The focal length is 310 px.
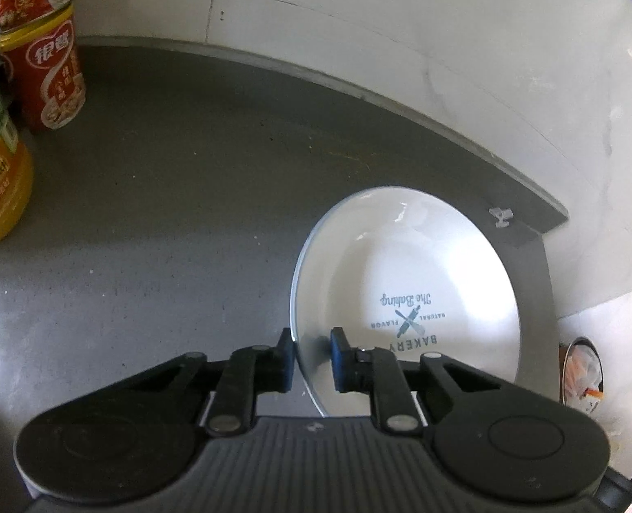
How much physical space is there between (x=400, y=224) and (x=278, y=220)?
8.2 centimetres

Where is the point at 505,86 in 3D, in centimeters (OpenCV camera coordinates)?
(14.9, -13.5, 17.8)

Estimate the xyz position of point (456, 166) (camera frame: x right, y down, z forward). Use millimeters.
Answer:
(127, -82, 247)

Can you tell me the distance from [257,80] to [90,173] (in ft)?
0.451

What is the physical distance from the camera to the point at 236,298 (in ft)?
0.551

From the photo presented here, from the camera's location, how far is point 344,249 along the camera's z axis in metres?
0.185

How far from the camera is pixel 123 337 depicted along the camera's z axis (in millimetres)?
137

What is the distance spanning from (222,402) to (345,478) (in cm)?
3.7

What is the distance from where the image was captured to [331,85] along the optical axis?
0.655 feet

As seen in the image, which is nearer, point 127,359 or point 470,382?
point 470,382

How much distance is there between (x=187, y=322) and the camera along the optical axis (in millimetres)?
153

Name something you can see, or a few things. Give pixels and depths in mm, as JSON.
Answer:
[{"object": "white wall", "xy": [399, 51], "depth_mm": 175}, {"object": "plate", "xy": [419, 276], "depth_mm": 203}, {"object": "grey desk", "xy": [174, 194], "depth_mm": 179}]

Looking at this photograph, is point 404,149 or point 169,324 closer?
point 169,324

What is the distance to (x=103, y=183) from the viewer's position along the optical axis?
0.165m

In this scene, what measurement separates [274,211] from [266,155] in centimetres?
4.9

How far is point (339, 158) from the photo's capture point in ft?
0.775

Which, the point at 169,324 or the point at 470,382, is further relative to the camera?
the point at 169,324

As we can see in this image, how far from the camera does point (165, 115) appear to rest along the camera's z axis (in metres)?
0.200
